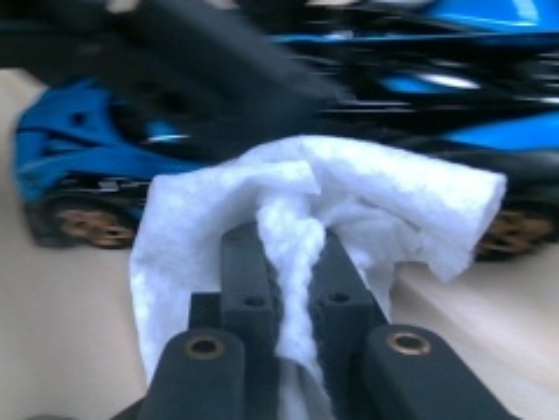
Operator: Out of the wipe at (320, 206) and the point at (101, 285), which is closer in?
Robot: The wipe at (320, 206) is in front.
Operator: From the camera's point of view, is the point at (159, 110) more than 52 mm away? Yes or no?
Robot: Yes
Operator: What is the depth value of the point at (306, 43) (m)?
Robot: 0.115 m or so.
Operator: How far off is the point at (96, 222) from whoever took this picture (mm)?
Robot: Close to 122 mm.
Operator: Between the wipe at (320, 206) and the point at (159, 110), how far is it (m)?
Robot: ~0.034 m
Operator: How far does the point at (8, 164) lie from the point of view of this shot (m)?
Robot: I'd estimate 0.149 m.
